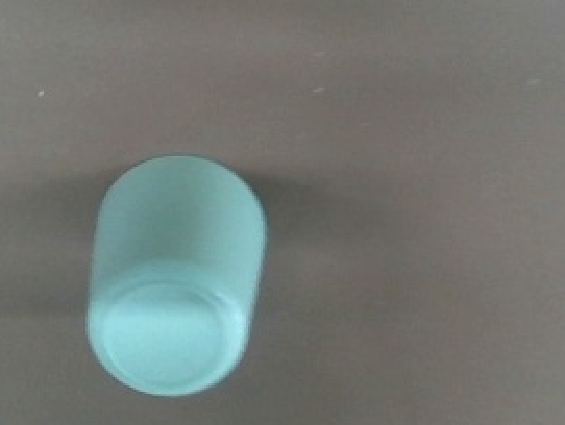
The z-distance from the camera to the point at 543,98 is 0.340 m.
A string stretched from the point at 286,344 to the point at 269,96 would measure 0.122 m.
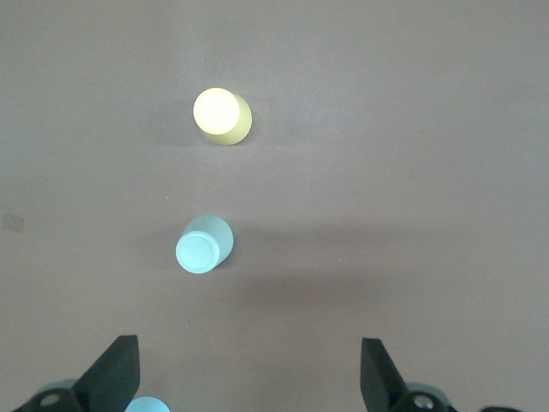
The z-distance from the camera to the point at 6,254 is 0.574 m.
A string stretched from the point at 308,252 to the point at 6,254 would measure 0.459 m.
